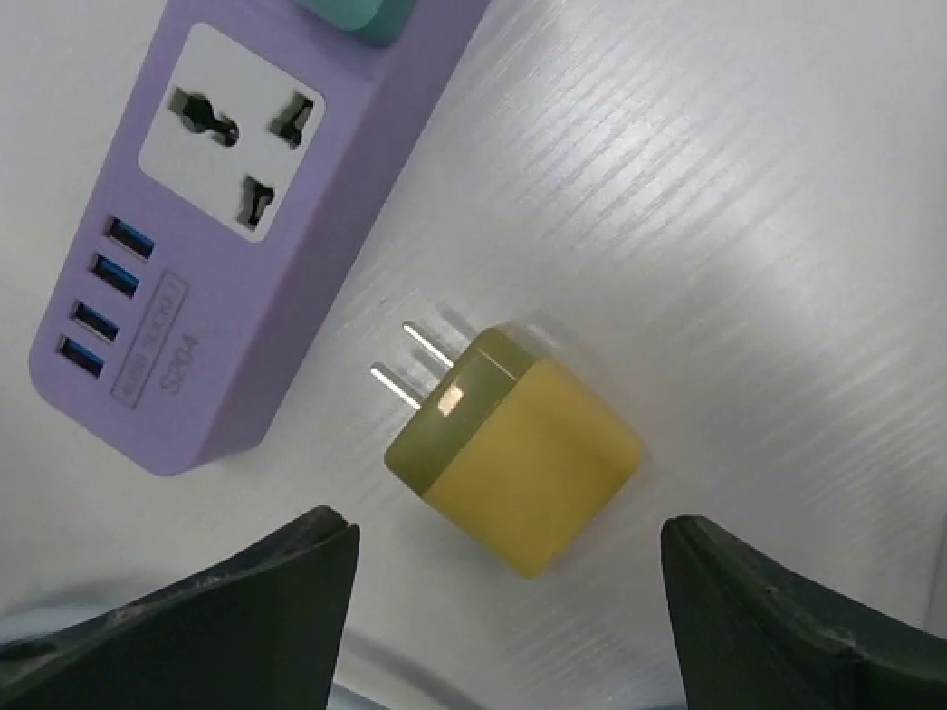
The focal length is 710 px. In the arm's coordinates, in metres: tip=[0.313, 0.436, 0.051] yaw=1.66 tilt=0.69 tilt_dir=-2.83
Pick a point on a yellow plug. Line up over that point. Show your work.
Yellow plug: at (520, 450)
Where the gripper would land: (511, 510)
Error right in the image ≈ 0.002 m
Error up in the image ≈ 0.014 m
Image right, in the arm's axes = (cos(yaw), sin(yaw)) = (cos(1.66), sin(1.66)) = (-0.089, 0.996)
Image up, in the arm's axes = (-sin(yaw), cos(yaw)) = (-0.996, -0.089)
Move = error right * image right + error up * image up = 0.002 * (-0.089, 0.996) + 0.014 * (-0.996, -0.089) = (-0.014, 0.001) m
Goal = tip + move = (0.313, 0.436) + (-0.014, 0.001) = (0.299, 0.437) m
Distance to move = sqrt((-0.014)^2 + 0.001^2) = 0.014 m
Already lined up (within 0.02 m)? 0.014 < 0.02, so yes
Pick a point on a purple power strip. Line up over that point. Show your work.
Purple power strip: at (234, 236)
Where the gripper would land: (511, 510)
Error right in the image ≈ -0.059 m
Error up in the image ≈ 0.058 m
Image right, in the arm's axes = (cos(yaw), sin(yaw)) = (cos(1.66), sin(1.66)) = (-0.089, 0.996)
Image up, in the arm's axes = (-sin(yaw), cos(yaw)) = (-0.996, -0.089)
Move = error right * image right + error up * image up = -0.059 * (-0.089, 0.996) + 0.058 * (-0.996, -0.089) = (-0.053, -0.064) m
Goal = tip + move = (0.313, 0.436) + (-0.053, -0.064) = (0.260, 0.372) m
Distance to move = sqrt((-0.053)^2 + (-0.064)^2) = 0.083 m
Already lined up (within 0.02 m)? 0.083 >= 0.02, so no
